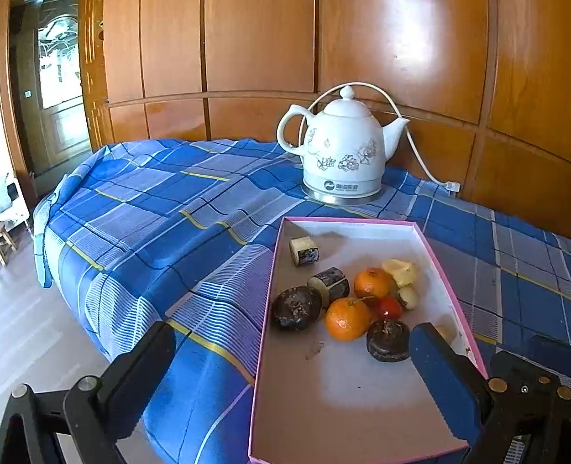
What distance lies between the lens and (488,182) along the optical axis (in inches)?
19.26

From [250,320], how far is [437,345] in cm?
19.9

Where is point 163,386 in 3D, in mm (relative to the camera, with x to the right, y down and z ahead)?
(-115, 142, 214)

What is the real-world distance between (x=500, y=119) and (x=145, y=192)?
0.763 meters

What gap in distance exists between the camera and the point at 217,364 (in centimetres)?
20.8

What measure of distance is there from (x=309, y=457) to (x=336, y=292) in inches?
6.11

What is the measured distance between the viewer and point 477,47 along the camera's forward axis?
0.365 m

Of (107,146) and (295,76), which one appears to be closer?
(295,76)

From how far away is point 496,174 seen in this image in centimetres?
46.9

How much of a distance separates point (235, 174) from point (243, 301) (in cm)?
38.6

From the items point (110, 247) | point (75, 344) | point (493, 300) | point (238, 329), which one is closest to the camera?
point (238, 329)

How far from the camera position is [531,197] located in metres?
0.436

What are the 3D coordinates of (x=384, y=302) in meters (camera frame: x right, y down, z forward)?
(0.096, 0.069, 0.255)

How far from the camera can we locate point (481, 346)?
22.4 cm

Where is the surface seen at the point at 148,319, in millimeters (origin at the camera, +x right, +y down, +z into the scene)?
(-139, 87, 250)

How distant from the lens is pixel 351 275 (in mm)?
320

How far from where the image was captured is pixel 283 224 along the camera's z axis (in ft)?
1.236

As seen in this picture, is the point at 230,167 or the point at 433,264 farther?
the point at 230,167

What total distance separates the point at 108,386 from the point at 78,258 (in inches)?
16.30

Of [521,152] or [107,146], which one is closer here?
[521,152]

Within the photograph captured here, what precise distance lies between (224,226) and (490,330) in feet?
1.213

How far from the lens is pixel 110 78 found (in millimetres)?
1015

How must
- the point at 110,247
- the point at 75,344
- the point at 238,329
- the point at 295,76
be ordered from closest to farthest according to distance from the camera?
the point at 238,329 → the point at 110,247 → the point at 295,76 → the point at 75,344
